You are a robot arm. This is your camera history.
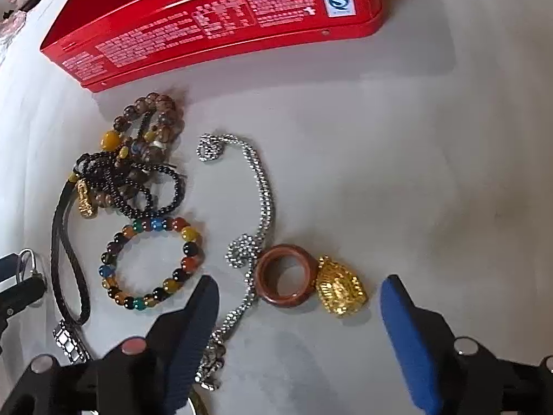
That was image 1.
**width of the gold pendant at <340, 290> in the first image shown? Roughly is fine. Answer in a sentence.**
The estimated width of the gold pendant at <340, 290> in the first image shown is 19 mm.

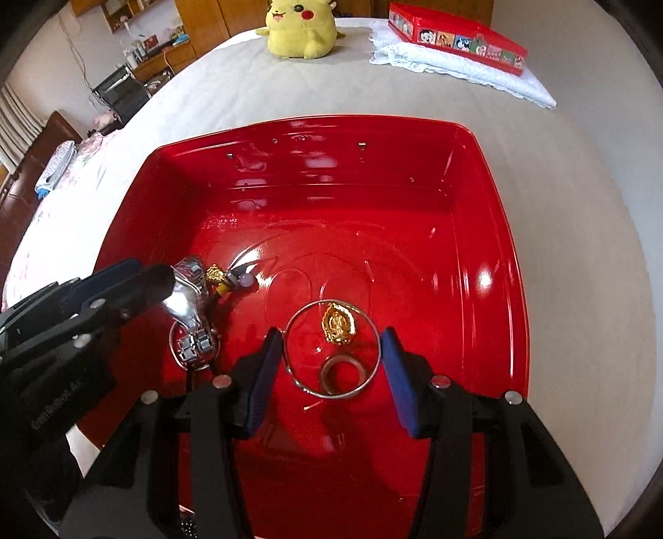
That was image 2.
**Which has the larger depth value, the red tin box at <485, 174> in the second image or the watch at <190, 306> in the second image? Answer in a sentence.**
Of the two, the red tin box at <485, 174> in the second image and the watch at <190, 306> in the second image, the farther is the watch.

